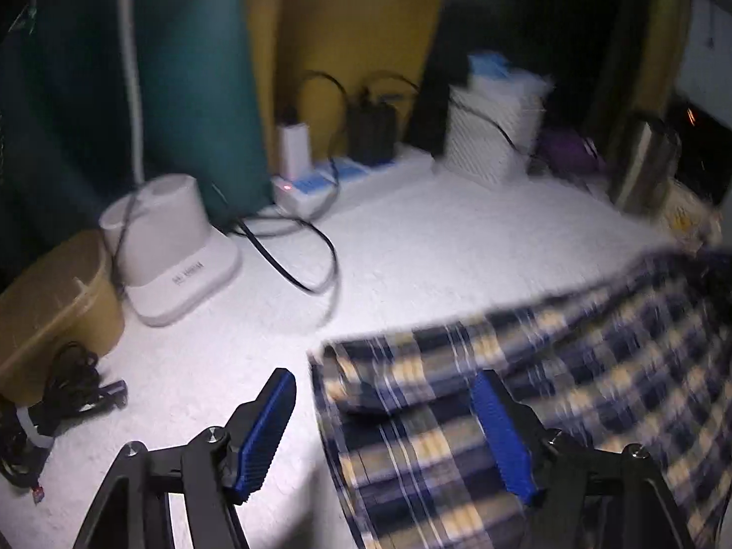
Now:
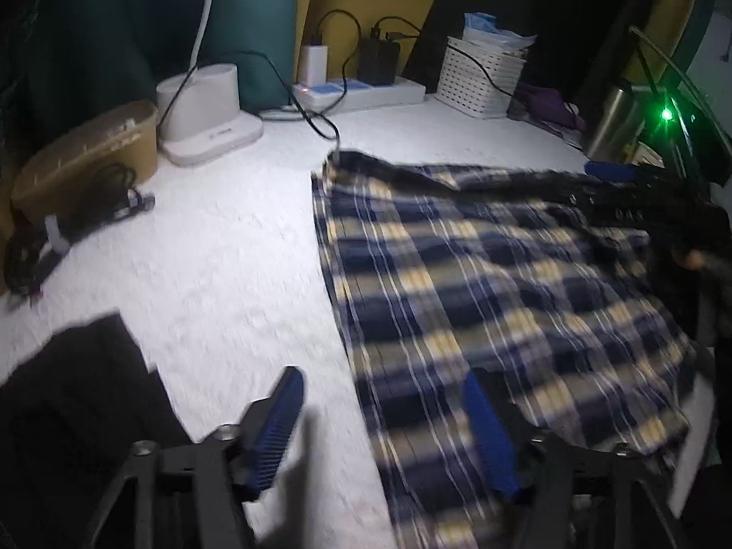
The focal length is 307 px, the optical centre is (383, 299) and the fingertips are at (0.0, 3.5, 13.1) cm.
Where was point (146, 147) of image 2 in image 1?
[103, 309]
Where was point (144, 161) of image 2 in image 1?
[105, 325]
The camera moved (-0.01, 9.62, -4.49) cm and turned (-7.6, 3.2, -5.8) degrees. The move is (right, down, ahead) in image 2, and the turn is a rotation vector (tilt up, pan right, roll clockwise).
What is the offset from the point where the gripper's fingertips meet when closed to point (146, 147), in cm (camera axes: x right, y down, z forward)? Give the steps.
Same point in image 1: (103, 309)
Lens distortion: too large to triangulate
Depth by eye ≈ 17.4 cm
Right of the camera ≈ -19.8 cm
Down from the camera ≈ -12.7 cm
Offset = (right, down, depth) - fingertips = (-19.8, -12.7, 17.4) - (0.0, 3.5, 13.1) = (-19.8, -16.2, 4.3) cm
Between the fingers? no
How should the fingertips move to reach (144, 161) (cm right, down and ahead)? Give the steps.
Same point in image 1: (105, 325)
Lens distortion: too large to triangulate
Depth by eye ≈ 18.0 cm
Right of the camera ≈ -20.3 cm
Down from the camera ≈ -11.7 cm
Offset = (right, down, depth) - fingertips = (-20.3, -11.7, 18.0) - (0.0, 3.5, 13.1) = (-20.3, -15.2, 4.9) cm
Between the fingers? no
